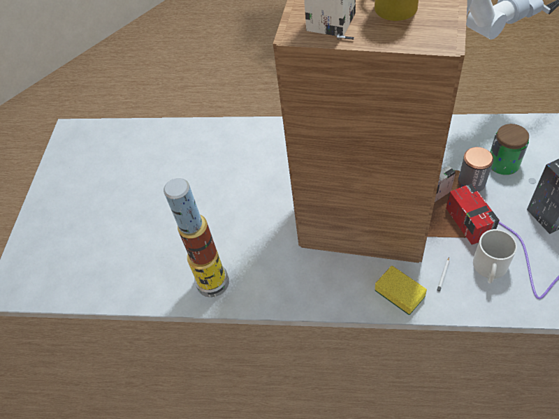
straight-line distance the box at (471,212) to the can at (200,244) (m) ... 0.7
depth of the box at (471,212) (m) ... 1.4
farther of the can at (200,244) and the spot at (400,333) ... spot at (400,333)
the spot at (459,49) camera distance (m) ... 0.9
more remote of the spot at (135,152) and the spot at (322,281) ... spot at (135,152)
